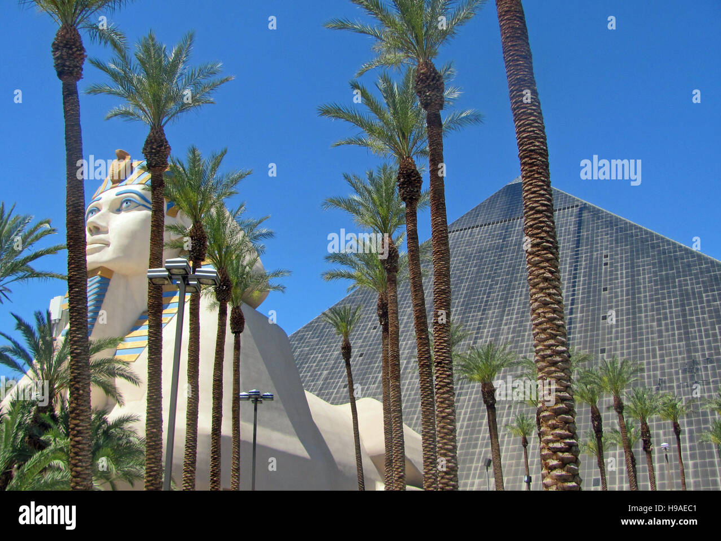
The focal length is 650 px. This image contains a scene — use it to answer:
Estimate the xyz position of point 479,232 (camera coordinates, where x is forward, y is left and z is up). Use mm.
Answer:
(64358, -11720, 3691)

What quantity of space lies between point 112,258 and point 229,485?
9.18m

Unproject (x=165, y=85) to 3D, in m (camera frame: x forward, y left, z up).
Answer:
(15.34, 4.56, 4.33)

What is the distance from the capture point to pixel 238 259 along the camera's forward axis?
20.2 metres

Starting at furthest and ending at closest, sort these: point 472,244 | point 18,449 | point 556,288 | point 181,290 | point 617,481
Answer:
1. point 472,244
2. point 617,481
3. point 18,449
4. point 181,290
5. point 556,288

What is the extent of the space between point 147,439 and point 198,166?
767cm

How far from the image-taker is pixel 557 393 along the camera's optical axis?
7.49m

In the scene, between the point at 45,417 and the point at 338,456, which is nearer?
the point at 45,417

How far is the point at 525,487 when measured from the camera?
4020cm

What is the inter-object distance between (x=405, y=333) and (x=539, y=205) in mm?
46457

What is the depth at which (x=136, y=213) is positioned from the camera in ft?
79.4

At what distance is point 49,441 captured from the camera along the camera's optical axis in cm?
1550

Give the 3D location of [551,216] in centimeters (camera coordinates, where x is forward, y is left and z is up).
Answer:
(840, -245, 69)

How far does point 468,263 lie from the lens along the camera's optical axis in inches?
2388

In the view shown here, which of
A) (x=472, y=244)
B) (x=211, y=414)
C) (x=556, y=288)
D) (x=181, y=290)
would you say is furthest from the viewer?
(x=472, y=244)

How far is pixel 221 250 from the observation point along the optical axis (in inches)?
735

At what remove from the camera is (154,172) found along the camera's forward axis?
15029 mm

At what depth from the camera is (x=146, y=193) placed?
24.5m

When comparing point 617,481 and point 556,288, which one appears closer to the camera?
point 556,288

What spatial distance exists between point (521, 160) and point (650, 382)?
121ft

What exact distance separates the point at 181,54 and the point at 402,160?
594 centimetres

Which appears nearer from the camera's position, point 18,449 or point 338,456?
point 18,449
